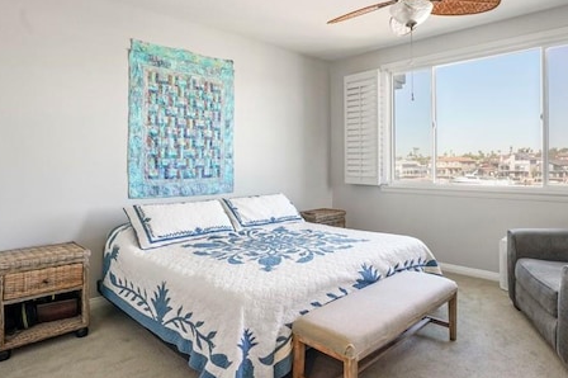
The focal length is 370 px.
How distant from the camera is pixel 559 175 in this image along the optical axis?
3.10 m

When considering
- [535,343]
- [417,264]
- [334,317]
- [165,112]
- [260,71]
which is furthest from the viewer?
[260,71]

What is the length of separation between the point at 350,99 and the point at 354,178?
1009 millimetres

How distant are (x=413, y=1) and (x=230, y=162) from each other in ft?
8.34

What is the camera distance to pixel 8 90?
2.83 m

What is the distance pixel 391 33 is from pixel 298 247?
2.54 meters

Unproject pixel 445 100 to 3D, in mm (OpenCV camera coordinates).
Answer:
(1791, -975, 3881)

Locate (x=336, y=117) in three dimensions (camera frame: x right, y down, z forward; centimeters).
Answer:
(73, -98, 493)

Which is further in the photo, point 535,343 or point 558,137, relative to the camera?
point 558,137

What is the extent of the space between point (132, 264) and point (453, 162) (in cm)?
318

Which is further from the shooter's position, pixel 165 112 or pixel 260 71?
pixel 260 71

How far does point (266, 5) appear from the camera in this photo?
317 cm

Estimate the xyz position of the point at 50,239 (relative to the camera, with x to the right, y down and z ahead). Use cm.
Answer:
(-173, 36, 305)

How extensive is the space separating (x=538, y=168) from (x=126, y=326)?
3.72m

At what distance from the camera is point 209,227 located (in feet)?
10.6

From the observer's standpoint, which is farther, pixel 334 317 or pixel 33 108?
pixel 33 108

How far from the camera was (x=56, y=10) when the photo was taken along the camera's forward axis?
117 inches

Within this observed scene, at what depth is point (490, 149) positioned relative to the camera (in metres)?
3.57

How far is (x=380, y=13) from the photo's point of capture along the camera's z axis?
3.22 metres

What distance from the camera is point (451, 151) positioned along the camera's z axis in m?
3.86

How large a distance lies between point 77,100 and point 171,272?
1716 mm

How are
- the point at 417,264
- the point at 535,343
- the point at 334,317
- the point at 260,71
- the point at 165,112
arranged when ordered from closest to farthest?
the point at 334,317 < the point at 535,343 < the point at 417,264 < the point at 165,112 < the point at 260,71

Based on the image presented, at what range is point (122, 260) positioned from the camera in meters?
2.87
